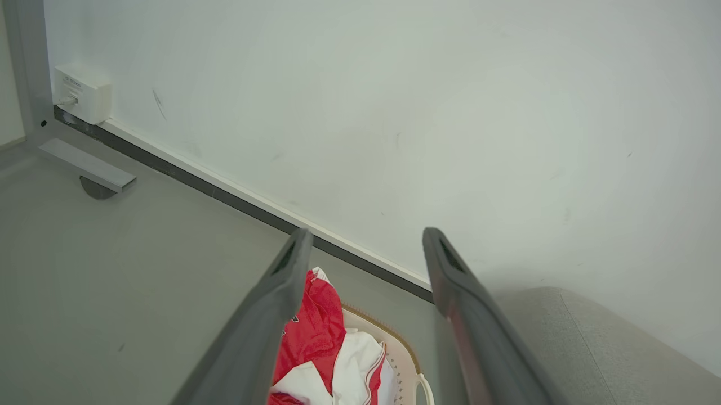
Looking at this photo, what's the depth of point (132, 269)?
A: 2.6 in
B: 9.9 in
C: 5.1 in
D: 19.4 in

D

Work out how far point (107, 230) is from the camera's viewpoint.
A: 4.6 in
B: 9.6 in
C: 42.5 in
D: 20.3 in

D

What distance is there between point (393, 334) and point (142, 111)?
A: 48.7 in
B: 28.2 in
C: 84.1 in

B

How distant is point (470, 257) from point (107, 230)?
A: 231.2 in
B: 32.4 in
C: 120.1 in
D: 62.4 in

B

